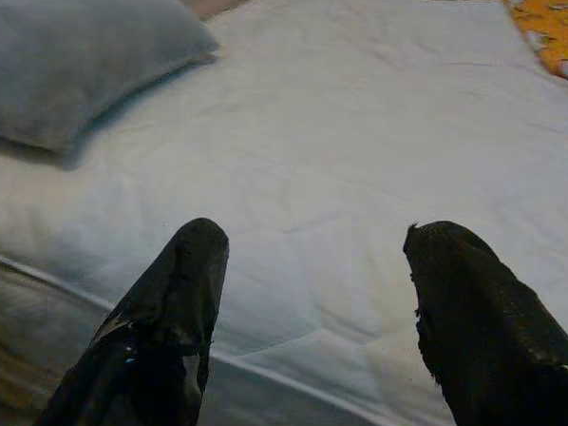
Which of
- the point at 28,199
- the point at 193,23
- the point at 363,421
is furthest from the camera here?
the point at 193,23

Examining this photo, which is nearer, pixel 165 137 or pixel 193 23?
pixel 165 137

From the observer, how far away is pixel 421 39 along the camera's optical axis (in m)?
0.856

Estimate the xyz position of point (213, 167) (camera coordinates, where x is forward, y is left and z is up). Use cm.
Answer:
(45.7, 8.4, 5.4)

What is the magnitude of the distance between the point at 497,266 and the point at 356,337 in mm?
275

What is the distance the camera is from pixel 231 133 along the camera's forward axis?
0.516 meters

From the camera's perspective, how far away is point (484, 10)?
3.316 feet

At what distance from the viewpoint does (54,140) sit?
1.415ft

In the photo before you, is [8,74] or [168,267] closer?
[168,267]

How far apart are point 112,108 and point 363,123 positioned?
0.358 metres

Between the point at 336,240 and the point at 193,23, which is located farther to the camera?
the point at 193,23

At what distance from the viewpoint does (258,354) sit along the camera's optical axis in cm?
35.6

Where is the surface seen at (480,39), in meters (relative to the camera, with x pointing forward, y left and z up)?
(0.865, -0.452, 0.399)

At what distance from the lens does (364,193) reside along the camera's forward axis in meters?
0.431

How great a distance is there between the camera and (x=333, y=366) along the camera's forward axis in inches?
13.25

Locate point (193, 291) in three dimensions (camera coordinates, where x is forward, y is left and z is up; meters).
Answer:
(0.073, 0.017, -0.015)

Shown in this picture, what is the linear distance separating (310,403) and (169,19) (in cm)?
56.2

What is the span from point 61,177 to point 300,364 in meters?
0.342

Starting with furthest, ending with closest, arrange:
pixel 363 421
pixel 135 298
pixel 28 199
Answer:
pixel 28 199 → pixel 363 421 → pixel 135 298

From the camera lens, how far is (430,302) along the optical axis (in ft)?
0.285

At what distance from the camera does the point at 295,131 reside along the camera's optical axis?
0.529 metres

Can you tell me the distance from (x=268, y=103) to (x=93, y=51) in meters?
0.244

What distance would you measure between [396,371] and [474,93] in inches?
20.22
